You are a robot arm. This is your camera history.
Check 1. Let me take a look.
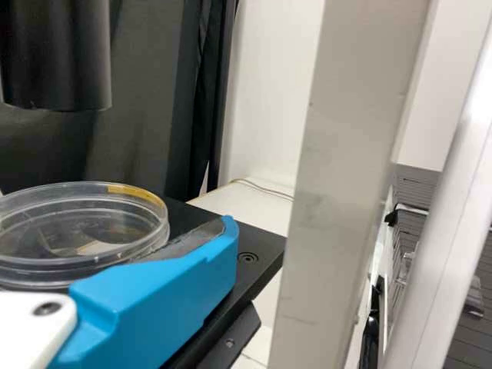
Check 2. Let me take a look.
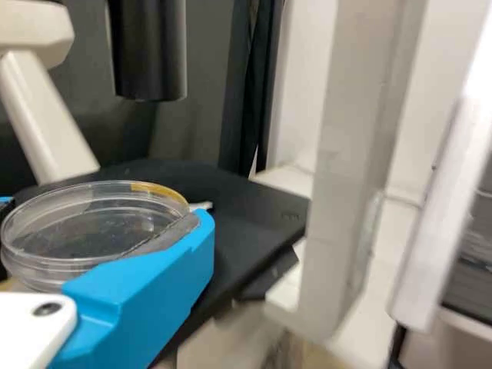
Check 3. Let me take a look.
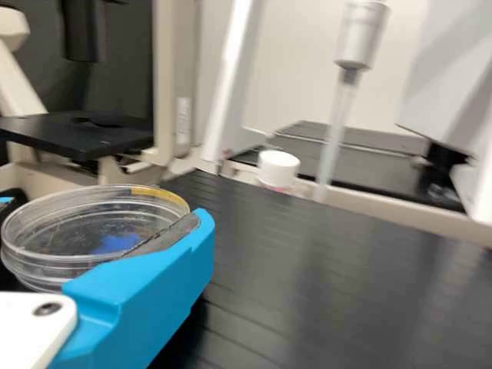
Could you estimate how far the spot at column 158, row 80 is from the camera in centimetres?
36.2 cm

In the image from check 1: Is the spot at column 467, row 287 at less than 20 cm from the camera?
Yes

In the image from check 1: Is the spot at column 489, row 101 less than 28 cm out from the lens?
Yes

